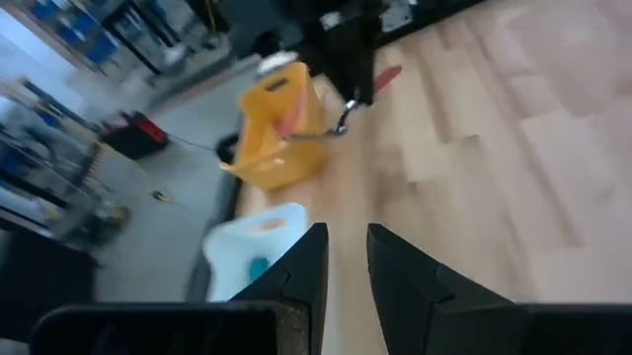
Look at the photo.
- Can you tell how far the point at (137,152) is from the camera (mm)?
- It's roughly 2948 mm from the lens.
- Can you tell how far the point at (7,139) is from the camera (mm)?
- It's roughly 2549 mm from the lens.
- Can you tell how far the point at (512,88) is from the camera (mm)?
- It's roughly 389 mm from the lens.
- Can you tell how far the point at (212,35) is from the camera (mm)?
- It's roughly 4048 mm from the lens.
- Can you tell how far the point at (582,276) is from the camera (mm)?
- It's roughly 249 mm from the lens.
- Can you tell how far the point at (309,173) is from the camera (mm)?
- It's roughly 467 mm from the lens.
